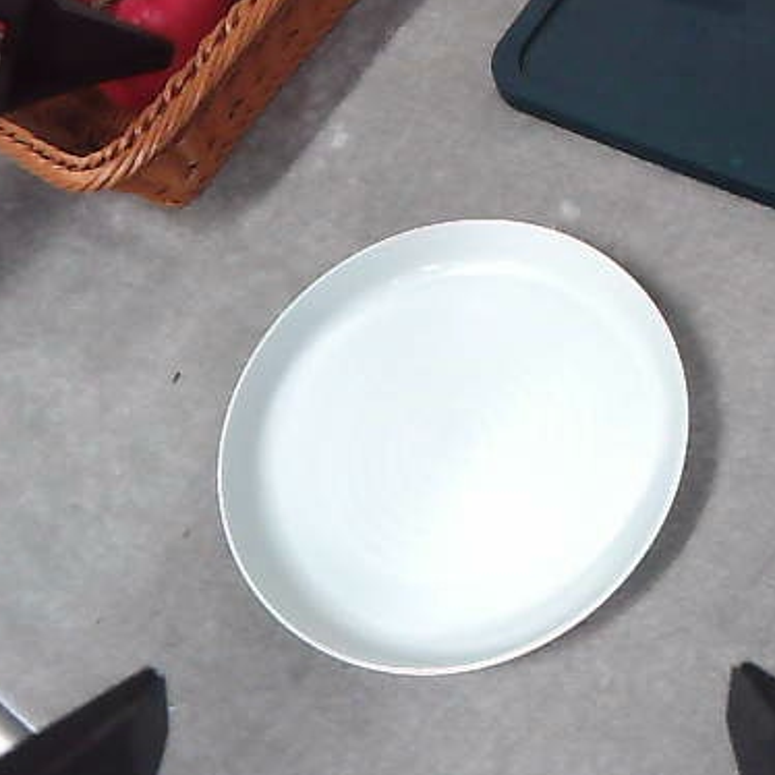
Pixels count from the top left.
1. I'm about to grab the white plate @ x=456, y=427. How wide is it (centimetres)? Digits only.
18.4
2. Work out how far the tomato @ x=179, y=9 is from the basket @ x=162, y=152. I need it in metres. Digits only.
0.078
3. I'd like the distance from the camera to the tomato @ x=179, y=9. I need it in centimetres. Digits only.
43.9
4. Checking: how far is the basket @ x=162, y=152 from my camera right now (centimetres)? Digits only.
41.6
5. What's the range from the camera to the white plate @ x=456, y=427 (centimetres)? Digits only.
37.0
